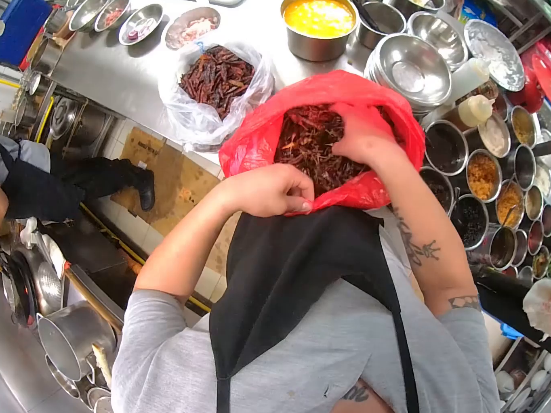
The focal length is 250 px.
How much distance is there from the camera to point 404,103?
0.299 metres

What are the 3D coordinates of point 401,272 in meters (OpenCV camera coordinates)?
(0.170, 0.090, 0.298)

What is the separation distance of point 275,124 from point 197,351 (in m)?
0.363

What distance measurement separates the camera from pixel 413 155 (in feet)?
1.066

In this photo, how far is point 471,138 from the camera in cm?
46.3

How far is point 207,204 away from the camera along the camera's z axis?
1.049 ft

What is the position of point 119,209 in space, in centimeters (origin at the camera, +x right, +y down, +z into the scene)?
(-108.4, 1.7, 148.1)

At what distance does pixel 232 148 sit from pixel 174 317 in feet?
0.863

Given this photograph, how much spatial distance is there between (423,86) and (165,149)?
1.426 m

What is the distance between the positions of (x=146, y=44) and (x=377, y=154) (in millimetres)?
749

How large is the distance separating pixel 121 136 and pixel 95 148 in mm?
206

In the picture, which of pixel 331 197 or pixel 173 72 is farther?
pixel 173 72

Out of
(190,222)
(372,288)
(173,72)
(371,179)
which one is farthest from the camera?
(173,72)

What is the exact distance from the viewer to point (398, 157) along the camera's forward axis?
31.4 centimetres

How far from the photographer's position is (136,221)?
59.18 inches

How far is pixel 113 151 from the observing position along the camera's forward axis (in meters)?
1.467

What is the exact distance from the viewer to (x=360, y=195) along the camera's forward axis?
0.380 m

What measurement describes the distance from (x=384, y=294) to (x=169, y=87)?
1.863 ft

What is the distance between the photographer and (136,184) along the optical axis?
54.84 inches

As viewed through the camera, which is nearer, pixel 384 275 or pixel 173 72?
pixel 384 275

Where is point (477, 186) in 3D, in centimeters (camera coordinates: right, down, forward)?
(46.1, -4.9, 43.1)

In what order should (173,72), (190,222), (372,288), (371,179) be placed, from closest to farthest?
(372,288), (190,222), (371,179), (173,72)

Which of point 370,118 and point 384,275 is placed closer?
point 384,275
